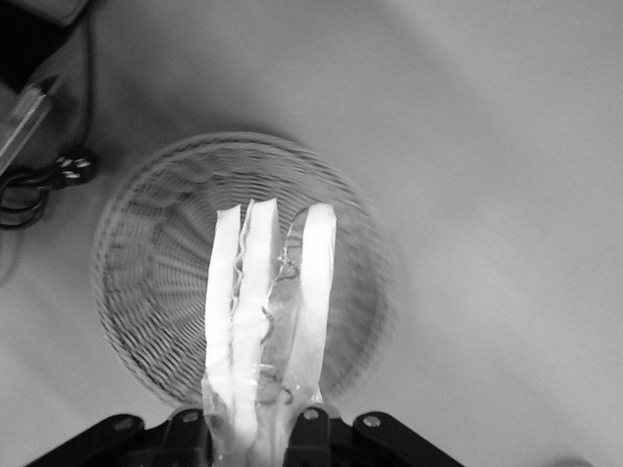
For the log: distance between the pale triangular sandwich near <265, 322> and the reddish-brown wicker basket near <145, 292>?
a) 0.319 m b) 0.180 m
a
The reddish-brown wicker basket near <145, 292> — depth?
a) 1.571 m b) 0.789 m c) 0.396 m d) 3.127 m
c
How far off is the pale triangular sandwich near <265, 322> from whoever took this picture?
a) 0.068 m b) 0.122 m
b
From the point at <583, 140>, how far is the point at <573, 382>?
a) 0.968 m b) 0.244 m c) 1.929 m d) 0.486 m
b
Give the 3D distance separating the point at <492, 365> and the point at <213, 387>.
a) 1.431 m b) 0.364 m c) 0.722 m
b
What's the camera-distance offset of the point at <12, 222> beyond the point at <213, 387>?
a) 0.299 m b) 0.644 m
a
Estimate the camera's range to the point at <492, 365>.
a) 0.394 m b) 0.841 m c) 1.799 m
a
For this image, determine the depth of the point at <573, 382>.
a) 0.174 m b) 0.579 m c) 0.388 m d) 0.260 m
c
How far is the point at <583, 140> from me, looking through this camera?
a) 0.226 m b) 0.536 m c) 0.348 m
c
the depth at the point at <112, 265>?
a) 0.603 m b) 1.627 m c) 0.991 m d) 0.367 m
d
